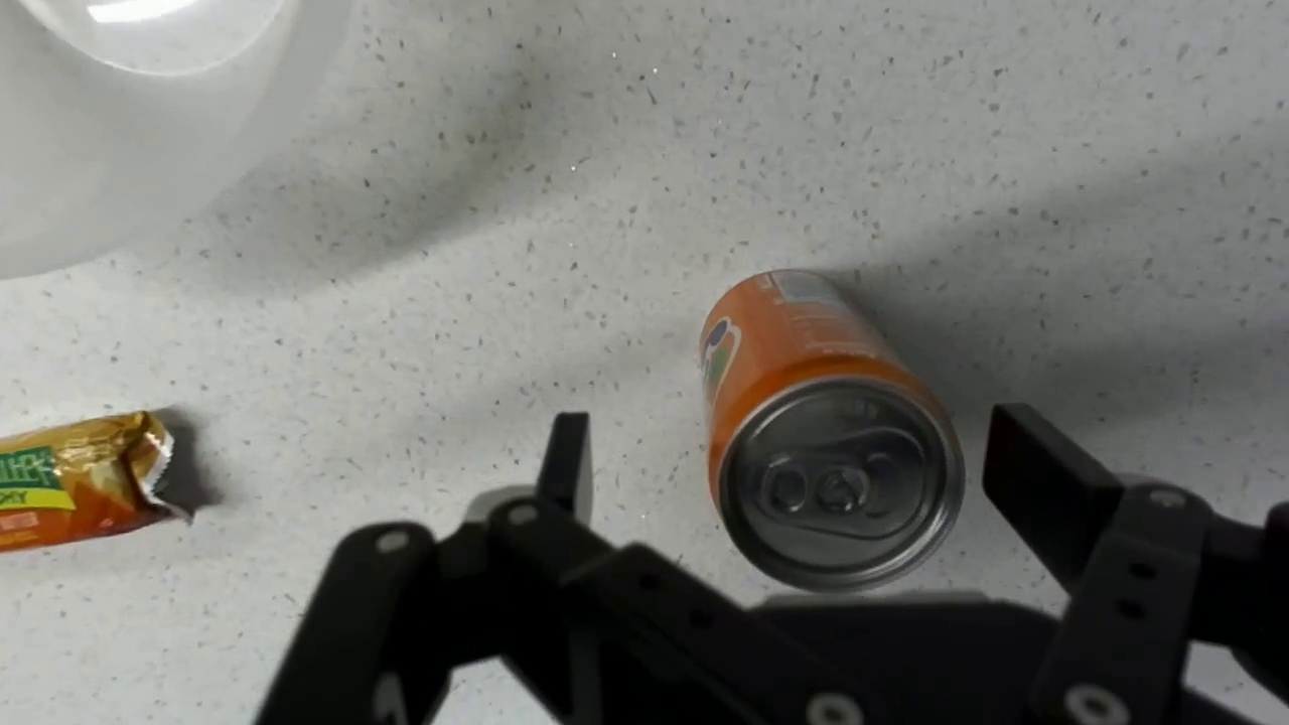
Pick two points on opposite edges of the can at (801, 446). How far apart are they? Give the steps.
Physical size ≈ 5.6 cm
Opposite edges: (721, 518), (899, 361)
Size in pixels = √((899 − 721)² + (518 − 361)²) = 237 px
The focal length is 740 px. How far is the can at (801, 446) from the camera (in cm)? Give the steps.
Distance = focal length × physical size ÷ size in pixels = 740 × 5.6 ÷ 237 = 17.5 cm
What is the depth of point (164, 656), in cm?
31.7
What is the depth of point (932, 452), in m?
0.170
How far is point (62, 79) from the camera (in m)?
0.231
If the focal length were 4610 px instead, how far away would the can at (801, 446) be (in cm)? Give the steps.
Distance = focal length × physical size ÷ size in pixels = 4610 × 5.6 ÷ 237 = 108.9 cm
